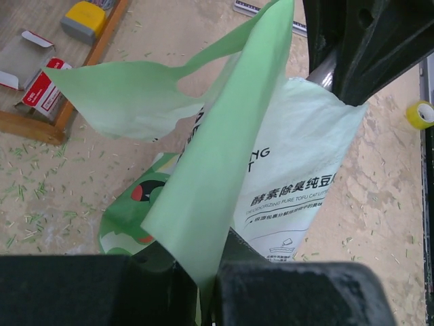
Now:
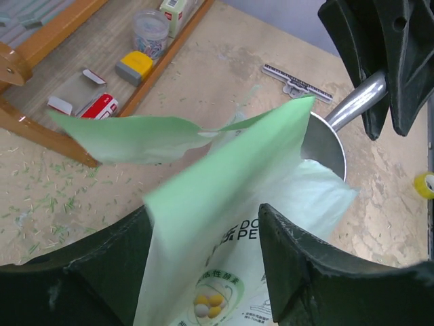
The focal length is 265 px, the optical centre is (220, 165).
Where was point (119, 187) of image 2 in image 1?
[93, 163]
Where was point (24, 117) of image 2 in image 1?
out of view
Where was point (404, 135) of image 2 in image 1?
moved
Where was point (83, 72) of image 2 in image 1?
[22, 35]
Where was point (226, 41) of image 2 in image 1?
out of view
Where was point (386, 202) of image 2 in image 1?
[379, 139]
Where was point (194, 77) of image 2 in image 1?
[157, 26]
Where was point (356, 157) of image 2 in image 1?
hidden
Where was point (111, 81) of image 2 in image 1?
[60, 42]
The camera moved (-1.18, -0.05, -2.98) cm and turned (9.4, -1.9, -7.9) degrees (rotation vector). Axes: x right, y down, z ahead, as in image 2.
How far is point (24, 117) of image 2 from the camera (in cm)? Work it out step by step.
Match in image 1: out of view, so can't triangulate
Depth ≈ 31.7 cm
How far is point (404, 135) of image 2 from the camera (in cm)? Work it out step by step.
Match in image 1: it moved, so can't triangulate
Depth ≈ 20.2 cm
